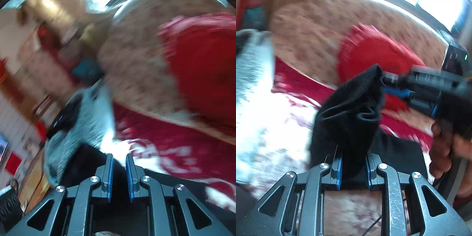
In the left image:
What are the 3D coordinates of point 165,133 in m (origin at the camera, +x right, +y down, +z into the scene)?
(0.133, 0.043, 0.291)

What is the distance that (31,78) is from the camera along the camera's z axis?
3.846 feet

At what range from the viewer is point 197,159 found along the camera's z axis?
17.8 centimetres

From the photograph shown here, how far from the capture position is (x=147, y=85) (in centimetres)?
46.5

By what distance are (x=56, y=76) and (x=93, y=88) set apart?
89.7 cm

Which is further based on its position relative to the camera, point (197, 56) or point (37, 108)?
point (37, 108)

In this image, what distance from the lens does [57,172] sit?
32.2cm

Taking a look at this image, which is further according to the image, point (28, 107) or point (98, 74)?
point (28, 107)

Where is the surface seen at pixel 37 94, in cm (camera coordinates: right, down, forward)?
(-113.9, -36.3, 127.4)

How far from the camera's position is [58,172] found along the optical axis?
0.318 meters

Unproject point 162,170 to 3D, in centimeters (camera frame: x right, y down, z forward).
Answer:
(9.6, 11.1, 20.7)

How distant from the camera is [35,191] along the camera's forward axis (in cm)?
52.1

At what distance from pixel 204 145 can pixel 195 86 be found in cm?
13.8

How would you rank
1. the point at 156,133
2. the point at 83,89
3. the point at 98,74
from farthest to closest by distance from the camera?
1. the point at 98,74
2. the point at 83,89
3. the point at 156,133

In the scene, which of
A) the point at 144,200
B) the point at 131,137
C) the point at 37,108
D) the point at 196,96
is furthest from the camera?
the point at 37,108

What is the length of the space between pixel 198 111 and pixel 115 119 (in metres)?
0.304

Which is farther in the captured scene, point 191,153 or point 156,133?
point 156,133

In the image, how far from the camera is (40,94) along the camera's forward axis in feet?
4.237

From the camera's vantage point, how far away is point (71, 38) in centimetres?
76.4

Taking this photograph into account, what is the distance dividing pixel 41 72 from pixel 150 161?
4.960 ft

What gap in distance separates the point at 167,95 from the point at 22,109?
1.692 metres

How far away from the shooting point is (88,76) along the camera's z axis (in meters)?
0.883

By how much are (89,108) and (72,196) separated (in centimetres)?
41.8
